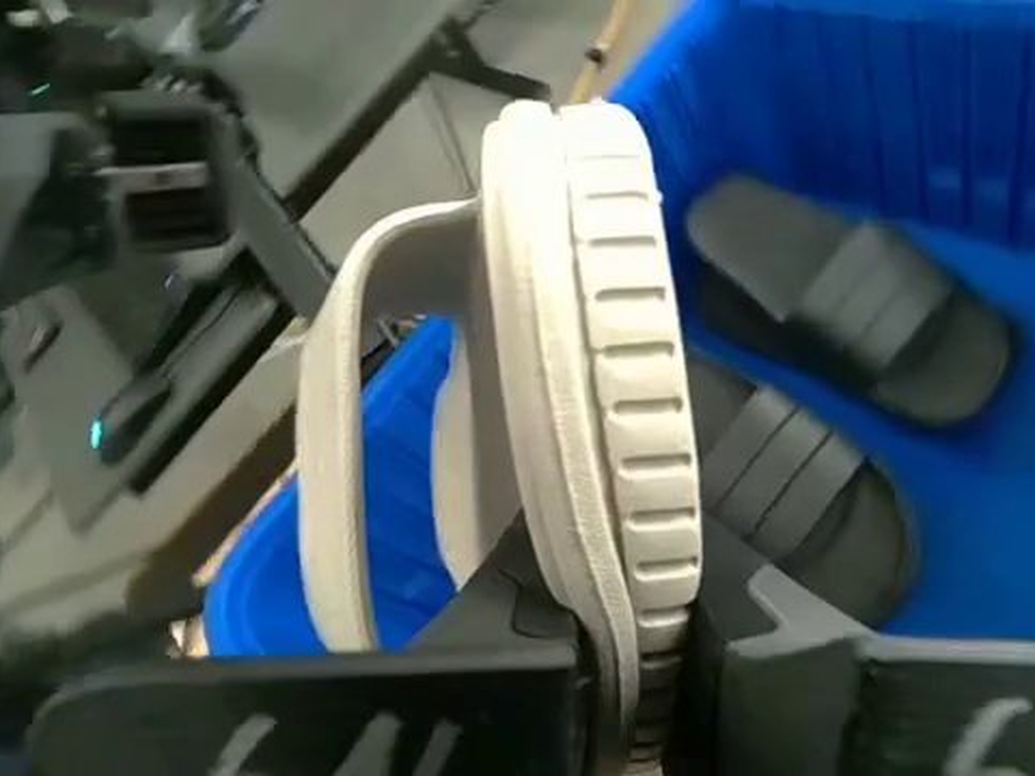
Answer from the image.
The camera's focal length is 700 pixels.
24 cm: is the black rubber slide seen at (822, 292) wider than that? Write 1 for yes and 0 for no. 0
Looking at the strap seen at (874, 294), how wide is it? 7 cm
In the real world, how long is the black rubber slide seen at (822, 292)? 22 cm
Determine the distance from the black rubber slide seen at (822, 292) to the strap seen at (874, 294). 3 cm
